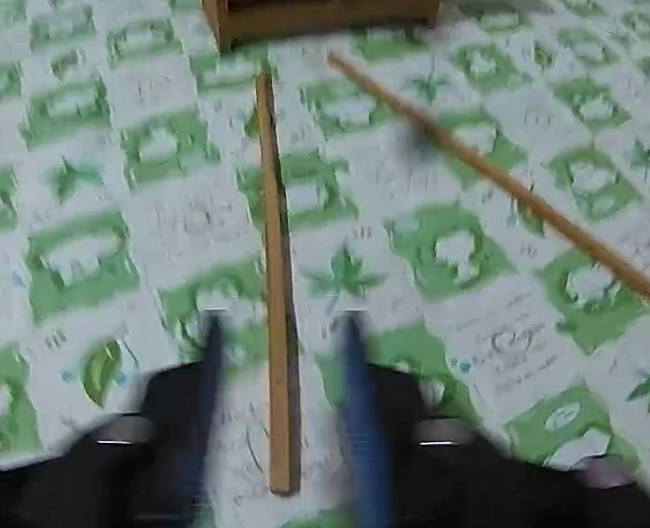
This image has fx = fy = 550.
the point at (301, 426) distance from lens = 17.1 cm
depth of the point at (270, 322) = 19.2 cm
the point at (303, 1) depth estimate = 27.7 cm
